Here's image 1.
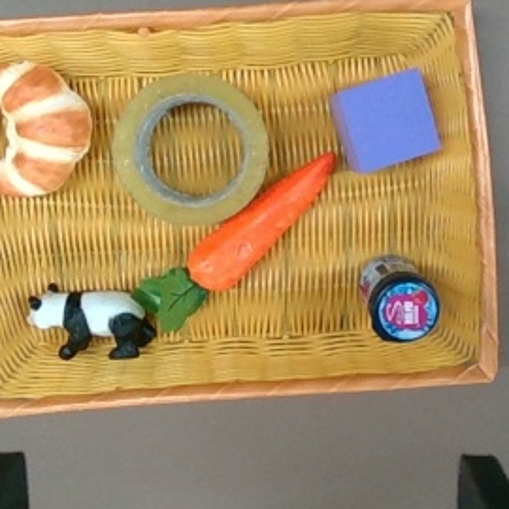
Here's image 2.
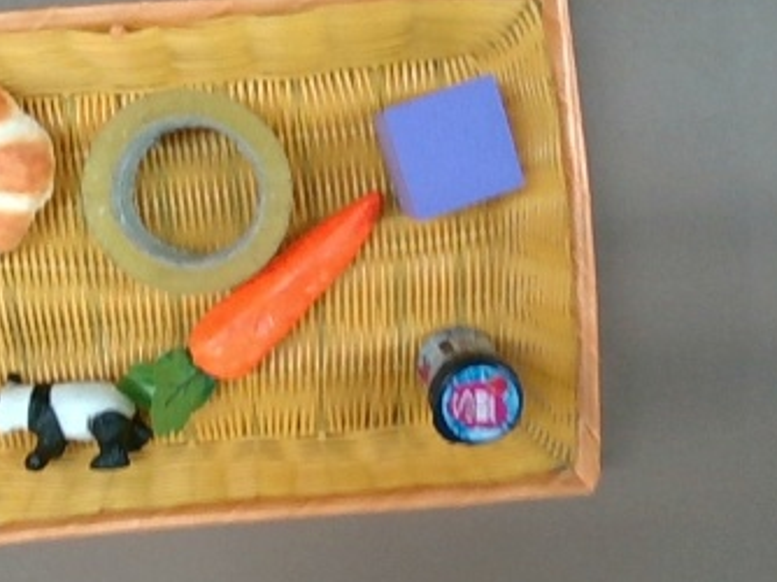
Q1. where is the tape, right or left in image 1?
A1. left

